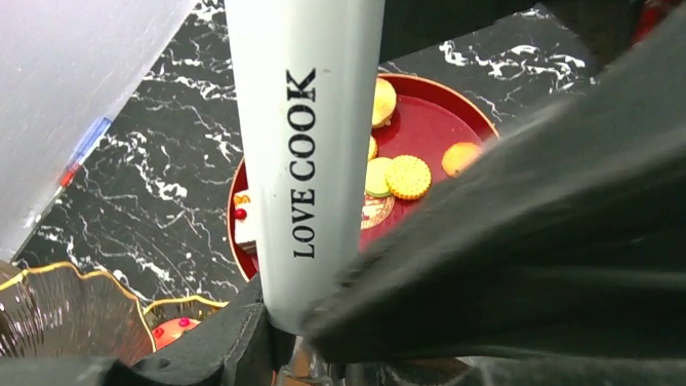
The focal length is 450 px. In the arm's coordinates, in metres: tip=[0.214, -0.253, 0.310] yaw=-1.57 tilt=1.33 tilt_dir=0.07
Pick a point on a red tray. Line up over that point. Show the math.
Red tray: pixel (436, 120)
Going straight down, the gripper lands at: (399, 379)
Offset right in the picture ~ 0.065 m
Offset up in the picture ~ 0.273 m
Picture right, in the arm's axes = (cos(yaw), sin(yaw)) = (cos(-1.57), sin(-1.57)) = (0.001, -1.000)
Picture up, in the arm's axes = (-sin(yaw), cos(yaw)) = (1.000, 0.001)
Move = offset right * picture right + offset up * picture up = 0.065 * (0.001, -1.000) + 0.273 * (1.000, 0.001) = (0.273, -0.065) m
Goal = tip + move = (0.214, -0.253) + (0.273, -0.065) = (0.487, -0.318) m
Length of the move = sqrt(0.273**2 + (-0.065)**2) = 0.281 m
Already lined up (within 0.02 m)? 0.281 >= 0.02, so no
